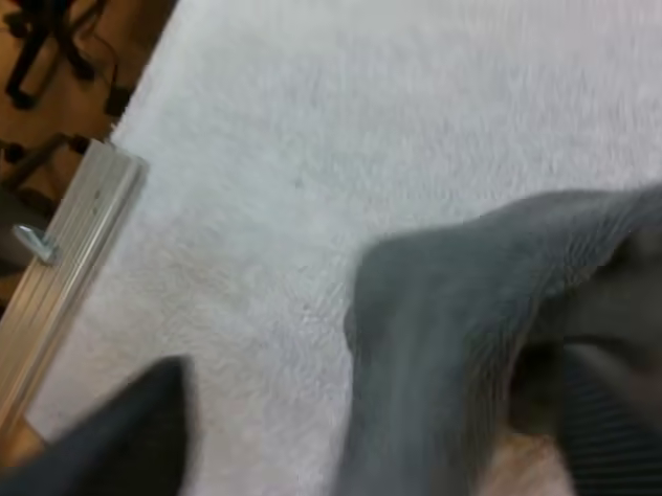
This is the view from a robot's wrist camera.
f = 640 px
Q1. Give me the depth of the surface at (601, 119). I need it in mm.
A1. 370 millimeters

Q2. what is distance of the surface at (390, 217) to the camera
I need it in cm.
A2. 42.9 centimeters

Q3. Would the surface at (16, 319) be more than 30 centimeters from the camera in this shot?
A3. yes

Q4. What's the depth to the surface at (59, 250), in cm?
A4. 60.2 centimeters

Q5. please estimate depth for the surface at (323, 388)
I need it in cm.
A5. 41.8 centimeters

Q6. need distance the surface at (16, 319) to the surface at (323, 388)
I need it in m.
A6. 0.346 meters

